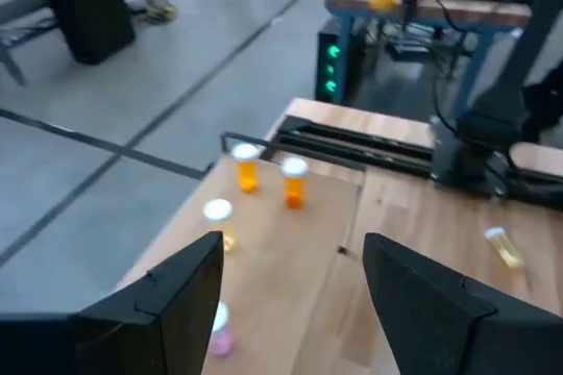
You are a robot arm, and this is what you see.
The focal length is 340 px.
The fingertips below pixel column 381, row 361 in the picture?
no
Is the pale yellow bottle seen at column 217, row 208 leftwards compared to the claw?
yes
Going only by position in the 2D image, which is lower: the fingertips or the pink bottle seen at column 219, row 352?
the pink bottle seen at column 219, row 352
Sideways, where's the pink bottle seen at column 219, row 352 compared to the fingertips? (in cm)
left 5.4 centimeters
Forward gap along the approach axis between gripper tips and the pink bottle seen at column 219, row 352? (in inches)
5.2 inches
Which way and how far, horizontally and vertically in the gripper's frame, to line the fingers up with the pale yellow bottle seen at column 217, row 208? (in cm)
left 6.3 centimeters, down 7.8 centimeters
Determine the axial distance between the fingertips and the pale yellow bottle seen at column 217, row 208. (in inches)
8.5 inches
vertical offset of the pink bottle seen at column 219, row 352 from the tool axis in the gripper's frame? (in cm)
down 18.0 centimeters
